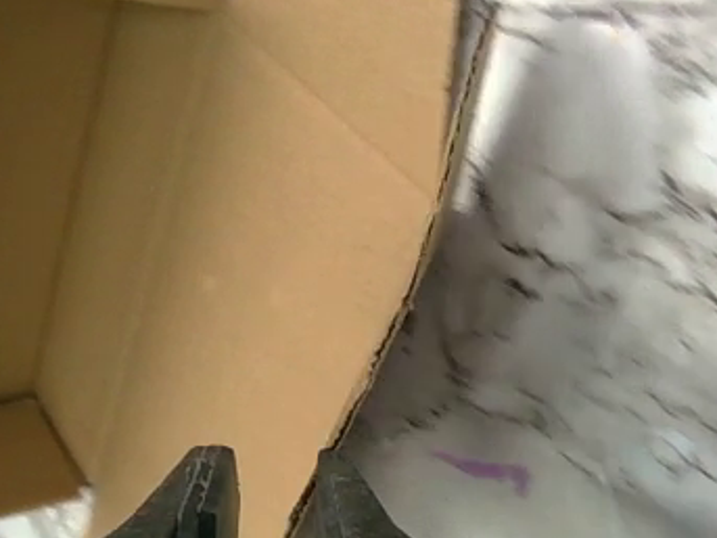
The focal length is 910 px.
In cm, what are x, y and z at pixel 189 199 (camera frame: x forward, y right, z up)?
(23.8, -4.5, 1.8)

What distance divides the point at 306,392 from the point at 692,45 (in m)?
0.109

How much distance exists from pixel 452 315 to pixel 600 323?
33mm

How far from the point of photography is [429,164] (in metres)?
0.176

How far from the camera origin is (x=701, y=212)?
141mm

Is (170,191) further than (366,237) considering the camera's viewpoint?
Yes

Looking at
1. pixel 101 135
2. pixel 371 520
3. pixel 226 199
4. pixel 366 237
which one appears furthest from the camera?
pixel 101 135

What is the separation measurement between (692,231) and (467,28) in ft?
0.190

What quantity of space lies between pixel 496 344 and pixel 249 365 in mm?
73

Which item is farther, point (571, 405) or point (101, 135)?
point (101, 135)

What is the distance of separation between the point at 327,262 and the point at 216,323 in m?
0.047

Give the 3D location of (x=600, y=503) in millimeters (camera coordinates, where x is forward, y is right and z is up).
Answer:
(156, 42, -41)

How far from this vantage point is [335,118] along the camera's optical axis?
0.195 m

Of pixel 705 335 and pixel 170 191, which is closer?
pixel 705 335

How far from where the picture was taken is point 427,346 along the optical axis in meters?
0.185

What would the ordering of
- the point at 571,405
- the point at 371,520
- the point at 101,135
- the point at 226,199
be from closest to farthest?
1. the point at 371,520
2. the point at 571,405
3. the point at 226,199
4. the point at 101,135

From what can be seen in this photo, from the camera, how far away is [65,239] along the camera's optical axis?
0.936ft

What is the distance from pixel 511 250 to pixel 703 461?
4.9cm

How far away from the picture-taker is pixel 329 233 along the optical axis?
19.8 centimetres

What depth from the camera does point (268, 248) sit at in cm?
21.4

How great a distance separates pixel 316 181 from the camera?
0.657 ft

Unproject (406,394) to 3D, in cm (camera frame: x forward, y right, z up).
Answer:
(19.1, 1.0, -2.7)

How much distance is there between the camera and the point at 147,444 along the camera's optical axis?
0.858ft
